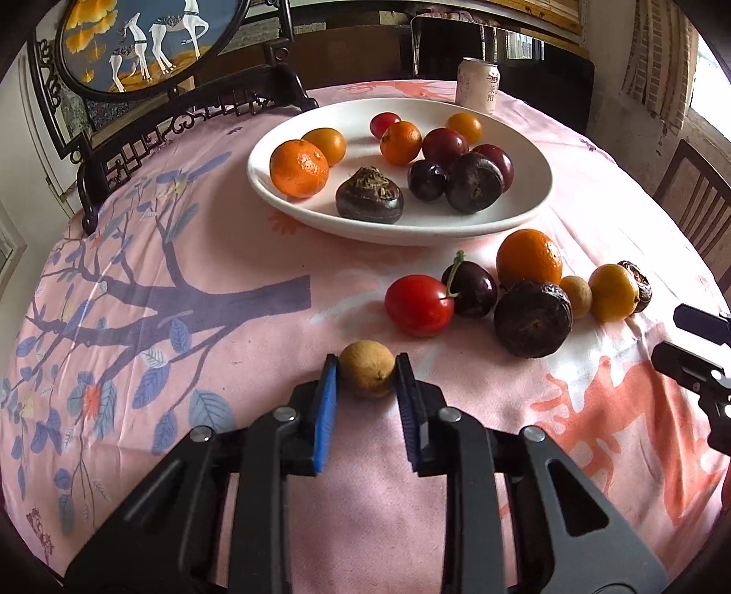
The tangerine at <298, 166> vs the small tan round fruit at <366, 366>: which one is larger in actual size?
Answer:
the tangerine
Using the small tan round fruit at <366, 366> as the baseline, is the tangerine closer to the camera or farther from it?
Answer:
farther
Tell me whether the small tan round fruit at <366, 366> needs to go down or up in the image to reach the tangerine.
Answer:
up
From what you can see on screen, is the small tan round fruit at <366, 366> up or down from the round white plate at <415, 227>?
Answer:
down
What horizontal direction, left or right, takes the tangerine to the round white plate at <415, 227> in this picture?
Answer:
right
